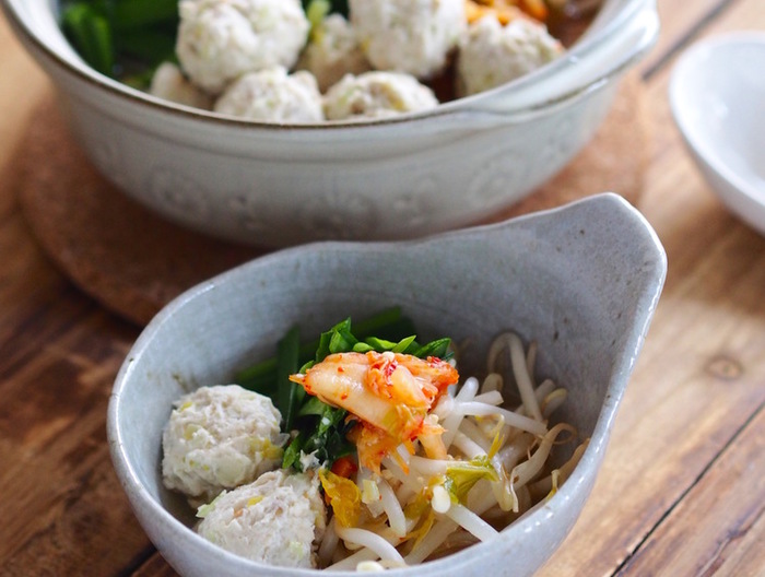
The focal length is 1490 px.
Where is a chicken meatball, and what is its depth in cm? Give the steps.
Location: (269, 519)
Opposite edges: (197, 526), (326, 517)
Apparent size = √((326 − 197)² + (526 − 517)²) = 129 px
True size ≈ 3.3 cm
Distance = focal length × true size / apparent size = 1490 × 3.3 / 129 = 38.1 cm
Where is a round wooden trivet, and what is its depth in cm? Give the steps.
Location: (184, 257)
Opposite edges: (35, 235), (643, 165)
Apparent size = √((643 − 35)² + (235 − 165)²) = 612 px
True size ≈ 22.0 cm
Distance = focal length × true size / apparent size = 1490 × 22.0 / 612 = 53.6 cm
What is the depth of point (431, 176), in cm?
47.3
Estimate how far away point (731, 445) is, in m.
0.457
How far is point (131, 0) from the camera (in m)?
0.559
